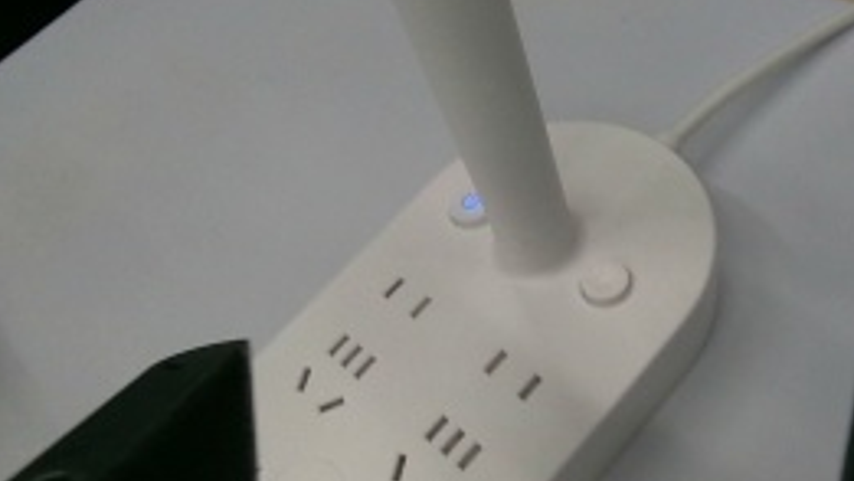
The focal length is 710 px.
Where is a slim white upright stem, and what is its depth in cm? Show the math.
Location: (479, 76)
Edges: (439, 106), (527, 70)
Apparent span = √((527 - 439)² + (106 - 70)²) = 95 px
Physical span ≈ 2.0 cm
Depth = focal length · physical span / apparent span = 710 · 2.0 / 95 = 14.9 cm
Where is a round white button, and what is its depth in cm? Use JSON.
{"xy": [603, 283], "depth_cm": 19.5}
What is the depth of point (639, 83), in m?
0.27
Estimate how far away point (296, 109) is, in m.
0.33
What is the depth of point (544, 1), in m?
0.31
